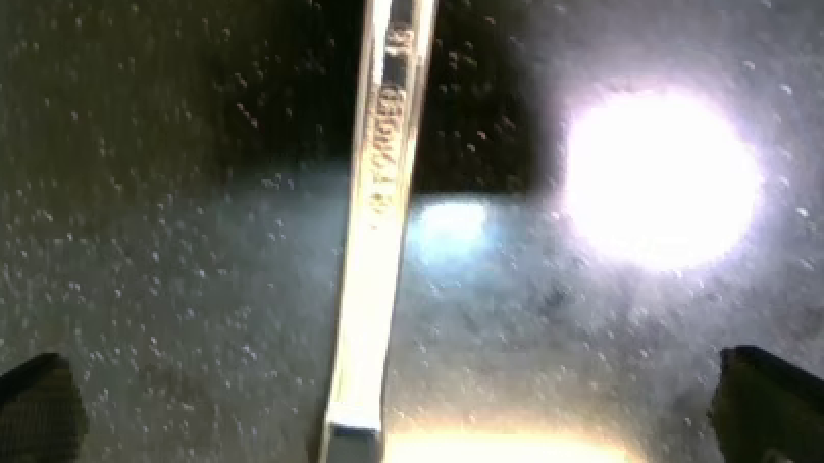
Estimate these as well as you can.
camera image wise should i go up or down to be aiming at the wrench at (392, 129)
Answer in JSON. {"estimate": "up"}
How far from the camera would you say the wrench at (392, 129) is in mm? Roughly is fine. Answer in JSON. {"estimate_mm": 129}
